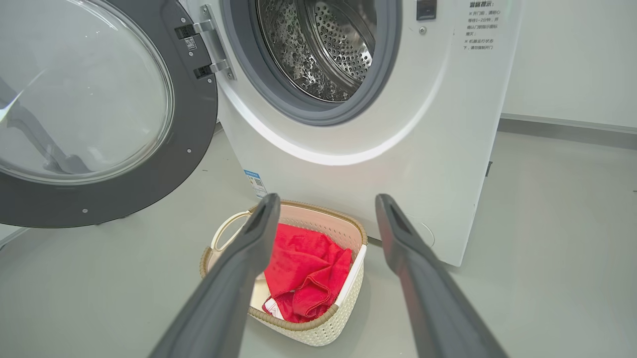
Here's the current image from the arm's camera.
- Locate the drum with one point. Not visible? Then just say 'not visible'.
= (x=323, y=49)
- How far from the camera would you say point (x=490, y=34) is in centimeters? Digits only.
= 25.0
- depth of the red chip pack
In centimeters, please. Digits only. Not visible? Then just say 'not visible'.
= not visible
